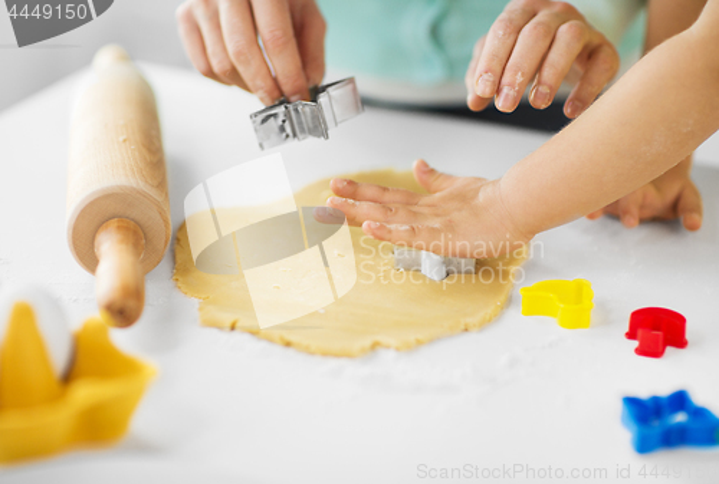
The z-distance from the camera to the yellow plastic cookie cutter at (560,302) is 64 cm.
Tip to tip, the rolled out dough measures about 22 cm.
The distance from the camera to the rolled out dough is 65 cm.
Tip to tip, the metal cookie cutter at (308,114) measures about 9 cm.
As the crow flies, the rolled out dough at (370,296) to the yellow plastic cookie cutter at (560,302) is 13 cm.
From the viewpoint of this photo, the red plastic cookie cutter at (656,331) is 61 cm away.
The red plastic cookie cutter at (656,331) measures 4 cm across.
